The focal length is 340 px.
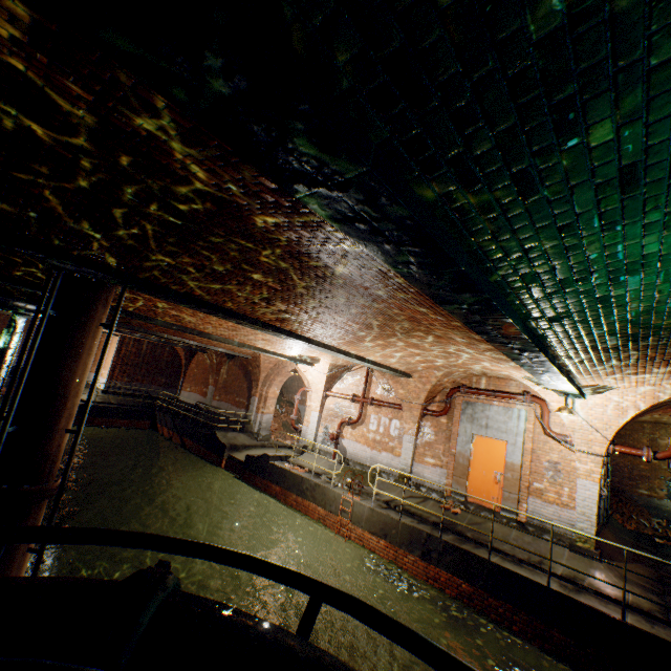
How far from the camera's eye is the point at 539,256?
2.63 meters

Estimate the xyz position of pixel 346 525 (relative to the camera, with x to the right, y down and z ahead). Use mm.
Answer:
(360, 6226, 10977)

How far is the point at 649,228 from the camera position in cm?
227

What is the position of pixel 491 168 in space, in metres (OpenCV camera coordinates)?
(0.85, -0.91, 1.82)

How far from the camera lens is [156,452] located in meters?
20.8

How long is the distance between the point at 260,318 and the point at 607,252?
5.81 m

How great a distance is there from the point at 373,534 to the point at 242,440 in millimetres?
9493

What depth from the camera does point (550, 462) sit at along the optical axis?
973cm

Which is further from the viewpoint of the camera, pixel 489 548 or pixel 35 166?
pixel 489 548

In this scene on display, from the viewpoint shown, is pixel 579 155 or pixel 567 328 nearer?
pixel 579 155

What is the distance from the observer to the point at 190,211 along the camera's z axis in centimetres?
355

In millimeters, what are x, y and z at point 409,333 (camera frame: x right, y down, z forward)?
(1602, -34, 7273)

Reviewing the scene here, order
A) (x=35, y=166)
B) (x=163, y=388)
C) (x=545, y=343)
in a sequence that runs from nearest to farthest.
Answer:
(x=35, y=166) < (x=545, y=343) < (x=163, y=388)

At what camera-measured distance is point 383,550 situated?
9.97 m

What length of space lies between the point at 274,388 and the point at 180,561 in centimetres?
871

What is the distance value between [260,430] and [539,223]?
18212 mm

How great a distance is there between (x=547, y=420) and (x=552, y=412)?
303mm

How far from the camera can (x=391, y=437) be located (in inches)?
520

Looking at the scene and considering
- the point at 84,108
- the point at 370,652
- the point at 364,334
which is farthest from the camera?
the point at 370,652

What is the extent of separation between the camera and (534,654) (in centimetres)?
724

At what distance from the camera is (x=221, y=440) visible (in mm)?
16562

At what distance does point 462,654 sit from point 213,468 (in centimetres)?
1250

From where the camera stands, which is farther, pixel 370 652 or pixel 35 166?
pixel 370 652
